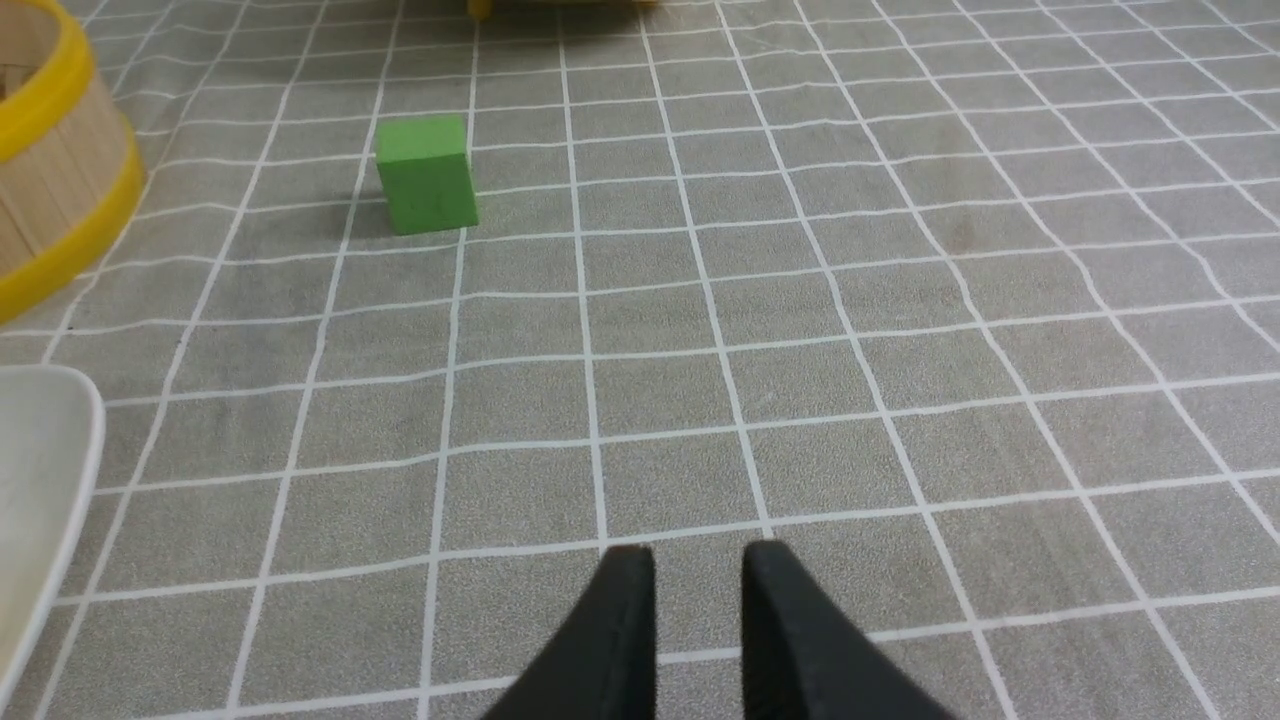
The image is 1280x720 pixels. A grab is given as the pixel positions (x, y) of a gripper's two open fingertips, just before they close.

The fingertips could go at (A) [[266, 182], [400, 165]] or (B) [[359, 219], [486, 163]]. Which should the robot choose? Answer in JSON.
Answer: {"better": "B", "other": "finger_hits_object"}

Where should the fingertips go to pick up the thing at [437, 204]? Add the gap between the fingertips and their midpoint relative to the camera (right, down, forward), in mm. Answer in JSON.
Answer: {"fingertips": [[362, 202], [499, 185]], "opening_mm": 58, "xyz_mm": [-99, -80, 394]}

